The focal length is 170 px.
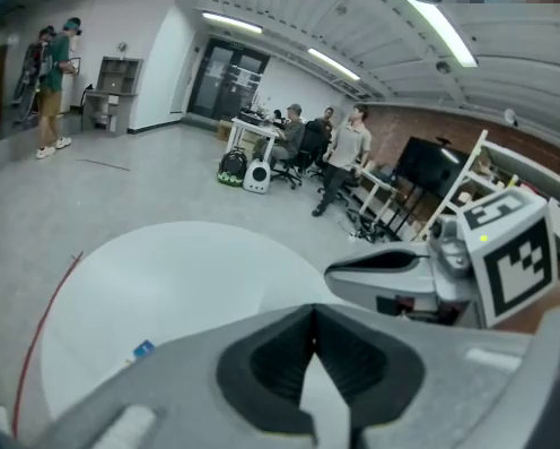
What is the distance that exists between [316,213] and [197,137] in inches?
120.73

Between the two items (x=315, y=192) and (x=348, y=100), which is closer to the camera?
(x=315, y=192)

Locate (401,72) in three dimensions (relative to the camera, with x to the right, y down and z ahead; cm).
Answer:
(215.0, -287.1, 201.4)

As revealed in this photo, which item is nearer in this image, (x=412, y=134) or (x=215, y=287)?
(x=215, y=287)

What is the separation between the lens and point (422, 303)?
97mm

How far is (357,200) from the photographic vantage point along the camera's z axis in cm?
362.2

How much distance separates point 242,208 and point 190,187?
0.605 metres

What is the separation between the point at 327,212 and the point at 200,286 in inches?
91.92

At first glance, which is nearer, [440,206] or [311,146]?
[440,206]

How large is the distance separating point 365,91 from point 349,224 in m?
3.817

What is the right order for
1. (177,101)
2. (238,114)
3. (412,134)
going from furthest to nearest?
(177,101)
(412,134)
(238,114)

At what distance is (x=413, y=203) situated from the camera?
7.359 ft

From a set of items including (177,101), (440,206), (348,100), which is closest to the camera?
(440,206)

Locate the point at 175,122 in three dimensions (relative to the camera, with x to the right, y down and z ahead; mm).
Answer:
(-2790, -2586, 3786)

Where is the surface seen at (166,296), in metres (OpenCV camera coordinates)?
(-0.168, 0.105, 0.223)

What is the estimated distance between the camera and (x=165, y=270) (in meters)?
0.256

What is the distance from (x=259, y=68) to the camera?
370.9cm

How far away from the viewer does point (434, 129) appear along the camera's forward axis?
6.684ft

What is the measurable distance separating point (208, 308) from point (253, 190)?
6.278 ft

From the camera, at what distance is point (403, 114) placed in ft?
8.904

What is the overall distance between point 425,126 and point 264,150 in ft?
9.881

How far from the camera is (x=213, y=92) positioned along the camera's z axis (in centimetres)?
395.5

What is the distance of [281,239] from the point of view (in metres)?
1.520
